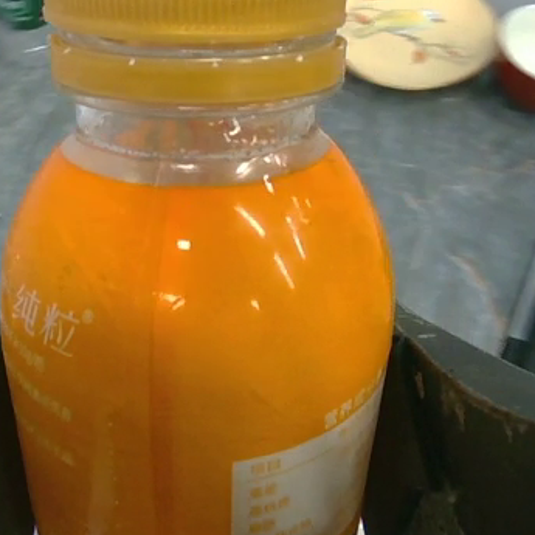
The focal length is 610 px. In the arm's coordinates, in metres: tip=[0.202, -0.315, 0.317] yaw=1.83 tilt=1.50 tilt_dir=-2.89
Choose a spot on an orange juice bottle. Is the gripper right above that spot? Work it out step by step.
Orange juice bottle: pixel (197, 293)
Where the gripper would land: (197, 507)
Gap right in the image ≈ -0.001 m
Gap up in the image ≈ -0.039 m (as if seen from straight overhead; perspective puts the point's pixel above the landing spot)
Image right, in the arm's axes = (cos(yaw), sin(yaw)) = (cos(1.83), sin(1.83)) = (-0.256, 0.967)
Image up, in the arm's axes = (-sin(yaw), cos(yaw)) = (-0.967, -0.256)
Move = gap right · image right + gap up · image up = -0.001 · (-0.256, 0.967) + (-0.039) · (-0.967, -0.256) = (0.038, 0.009) m
New position = tip + move = (0.202, -0.315) + (0.038, 0.009) = (0.240, -0.306) m
Distance to move = √(0.038² + 0.009²) = 0.039 m
Lined up (within 0.02 m)? 0.039 ≥ 0.02, so no
